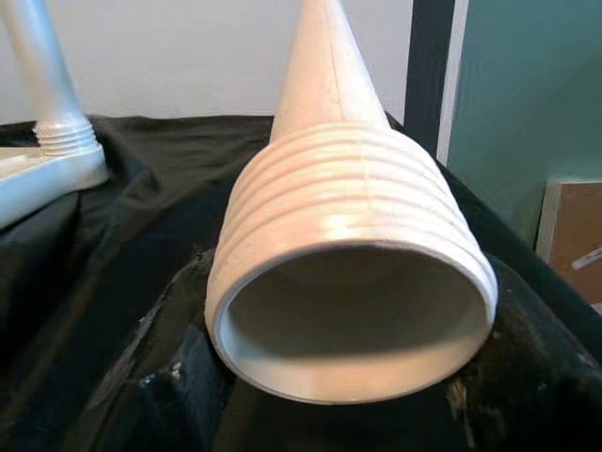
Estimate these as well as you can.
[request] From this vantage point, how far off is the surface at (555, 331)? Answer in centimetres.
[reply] 6.0 centimetres from the camera.
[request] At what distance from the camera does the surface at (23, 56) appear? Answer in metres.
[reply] Its depth is about 0.326 metres.
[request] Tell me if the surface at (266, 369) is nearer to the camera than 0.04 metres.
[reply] No.
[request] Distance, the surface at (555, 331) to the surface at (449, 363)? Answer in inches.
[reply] My estimate is 0.7 inches.
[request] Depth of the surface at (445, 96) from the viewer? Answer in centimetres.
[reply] Around 68.0 centimetres.
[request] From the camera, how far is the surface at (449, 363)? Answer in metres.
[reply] 0.067 metres, roughly.
